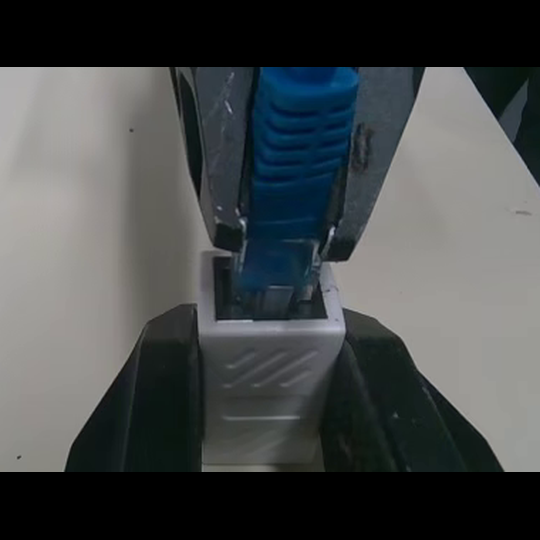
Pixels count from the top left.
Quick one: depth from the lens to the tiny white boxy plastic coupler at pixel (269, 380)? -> The depth is 3.2 inches.
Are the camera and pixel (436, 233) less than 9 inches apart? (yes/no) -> Yes
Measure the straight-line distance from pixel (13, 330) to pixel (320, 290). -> About 2.4 inches, straight-line.
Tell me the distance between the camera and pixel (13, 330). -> That's 4.1 inches.
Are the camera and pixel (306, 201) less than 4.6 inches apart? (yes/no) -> Yes
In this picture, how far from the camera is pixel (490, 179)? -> Depth: 6.3 inches.
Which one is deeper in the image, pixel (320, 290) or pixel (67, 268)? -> Pixel (67, 268) is further away.
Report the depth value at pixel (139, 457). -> The camera is 2.4 inches from pixel (139, 457).
